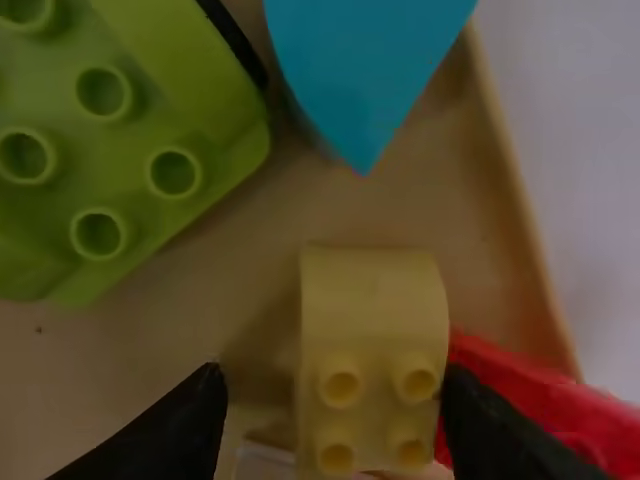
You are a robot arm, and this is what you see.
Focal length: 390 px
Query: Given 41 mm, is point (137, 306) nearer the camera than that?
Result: no
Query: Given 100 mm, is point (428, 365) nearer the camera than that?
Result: yes
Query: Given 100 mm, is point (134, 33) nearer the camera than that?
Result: yes
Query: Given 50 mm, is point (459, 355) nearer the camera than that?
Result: no
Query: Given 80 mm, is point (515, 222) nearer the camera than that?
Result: no
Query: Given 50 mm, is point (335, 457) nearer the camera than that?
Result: no
